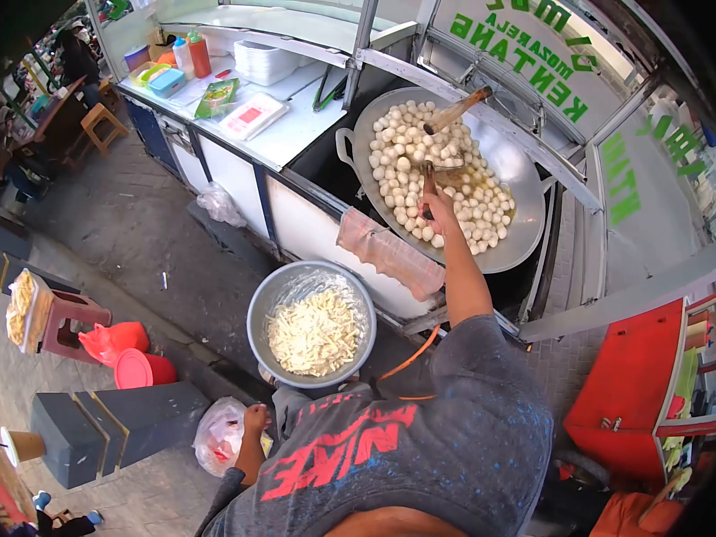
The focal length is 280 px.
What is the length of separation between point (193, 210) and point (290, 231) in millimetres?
461

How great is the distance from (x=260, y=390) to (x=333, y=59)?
1.453 m

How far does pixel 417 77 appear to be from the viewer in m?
0.556

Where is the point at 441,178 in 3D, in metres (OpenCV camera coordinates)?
(0.289, -0.306, 0.879)

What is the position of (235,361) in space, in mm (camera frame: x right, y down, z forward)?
(-670, 513, 1346)

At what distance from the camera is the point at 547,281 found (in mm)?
697

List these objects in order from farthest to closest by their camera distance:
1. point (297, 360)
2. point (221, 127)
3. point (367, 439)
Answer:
point (297, 360) → point (221, 127) → point (367, 439)

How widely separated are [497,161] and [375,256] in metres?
0.661

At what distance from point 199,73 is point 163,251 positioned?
1230 millimetres

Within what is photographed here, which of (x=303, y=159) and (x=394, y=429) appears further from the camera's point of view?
(x=303, y=159)

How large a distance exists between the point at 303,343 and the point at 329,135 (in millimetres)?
701

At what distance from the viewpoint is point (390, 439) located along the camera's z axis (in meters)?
0.253

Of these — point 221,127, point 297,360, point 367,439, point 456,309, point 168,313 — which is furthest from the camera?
point 168,313

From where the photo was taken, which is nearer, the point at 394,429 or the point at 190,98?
the point at 394,429

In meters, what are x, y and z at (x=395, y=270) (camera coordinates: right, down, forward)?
(0.098, 0.006, 0.711)

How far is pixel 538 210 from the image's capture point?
2.589 feet

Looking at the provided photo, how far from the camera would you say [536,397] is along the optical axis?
208 millimetres

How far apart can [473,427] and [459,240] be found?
394 millimetres

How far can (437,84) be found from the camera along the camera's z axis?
545 millimetres

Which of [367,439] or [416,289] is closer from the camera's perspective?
[367,439]

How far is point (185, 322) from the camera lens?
1.393 m

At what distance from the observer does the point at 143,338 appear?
104.5 centimetres

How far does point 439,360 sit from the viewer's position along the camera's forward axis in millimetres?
376
